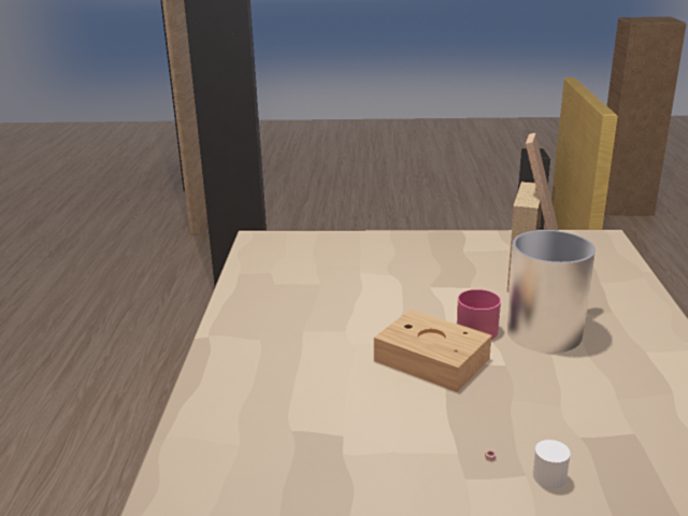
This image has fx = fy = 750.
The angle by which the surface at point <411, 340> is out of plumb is 89 degrees.
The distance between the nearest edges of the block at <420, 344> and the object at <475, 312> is 2 centimeters.
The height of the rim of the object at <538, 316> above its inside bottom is 11 centimeters.
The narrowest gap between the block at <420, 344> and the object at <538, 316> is 5 centimeters.
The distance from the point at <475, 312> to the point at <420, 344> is 9 centimeters.
